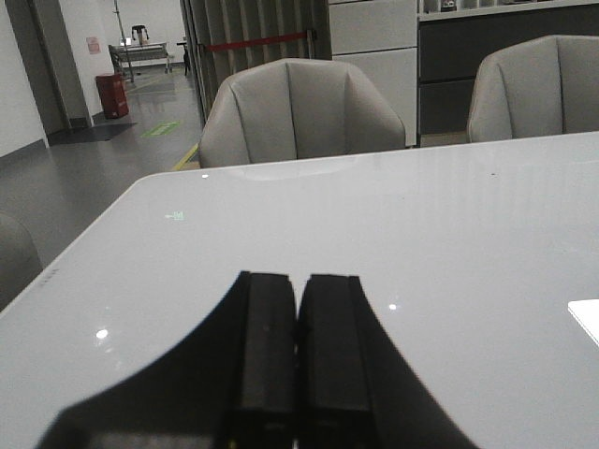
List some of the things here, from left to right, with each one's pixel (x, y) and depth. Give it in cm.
1. beige upholstered chair: [20, 263], 69.8 cm
2. beige upholstered chair: [283, 109], 116.6 cm
3. beige upholstered chair: [548, 85], 104.6 cm

